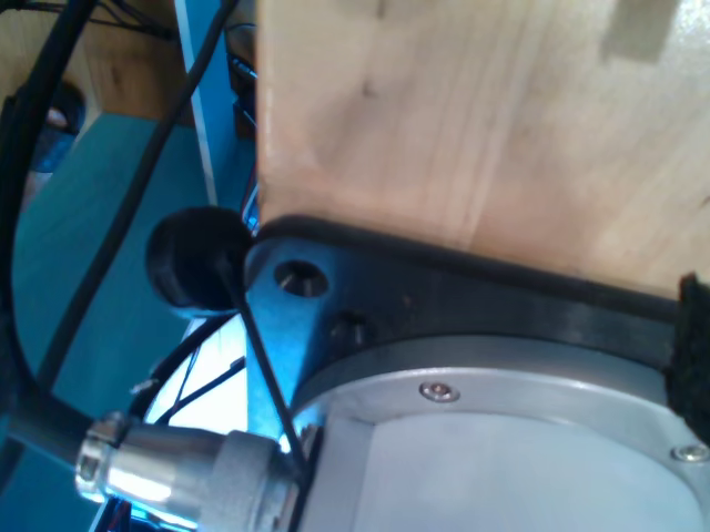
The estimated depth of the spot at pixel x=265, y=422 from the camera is 192 mm.
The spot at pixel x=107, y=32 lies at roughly 1035 mm from the camera.
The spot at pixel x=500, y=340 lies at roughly 136 mm from the camera.
